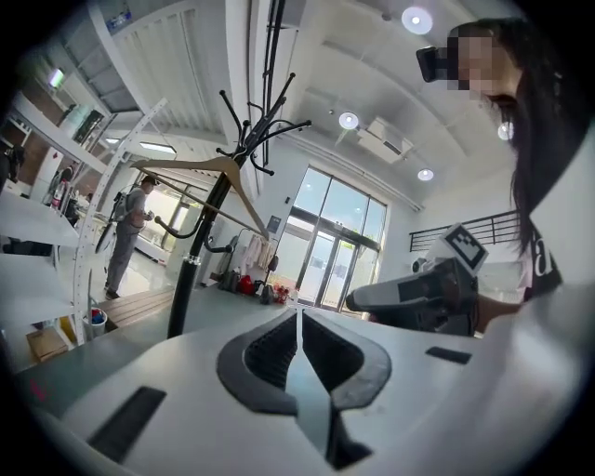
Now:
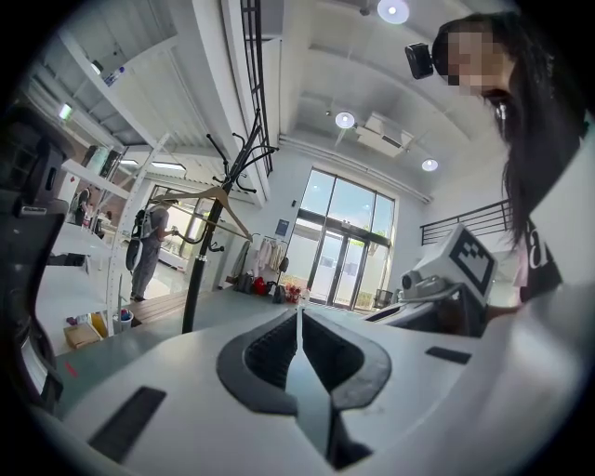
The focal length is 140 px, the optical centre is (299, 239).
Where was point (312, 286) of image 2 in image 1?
[301, 287]
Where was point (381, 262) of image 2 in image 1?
[370, 266]
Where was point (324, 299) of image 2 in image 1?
[313, 301]
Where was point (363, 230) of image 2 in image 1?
[354, 232]
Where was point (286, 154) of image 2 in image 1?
[284, 149]
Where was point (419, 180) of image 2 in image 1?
[413, 189]
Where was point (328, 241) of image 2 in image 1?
[319, 241]
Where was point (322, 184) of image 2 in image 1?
[316, 183]
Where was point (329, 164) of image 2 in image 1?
[326, 163]
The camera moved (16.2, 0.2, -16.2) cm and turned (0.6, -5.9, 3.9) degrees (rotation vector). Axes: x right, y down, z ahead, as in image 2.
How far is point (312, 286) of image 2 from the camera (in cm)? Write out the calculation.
Same point in image 1: (301, 287)
Lens distortion: small
With the camera's turn undone = (301, 287) rotated by (-0.6, 5.9, -3.9) degrees = (319, 288)
Disparity in x = 319 - 312 = 7 px, too small to triangulate
Depth by eye ≈ 412.4 cm
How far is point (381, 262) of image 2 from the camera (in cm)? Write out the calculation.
Same point in image 1: (370, 266)
Lens distortion: too large to triangulate
Depth by eye ≈ 460.2 cm
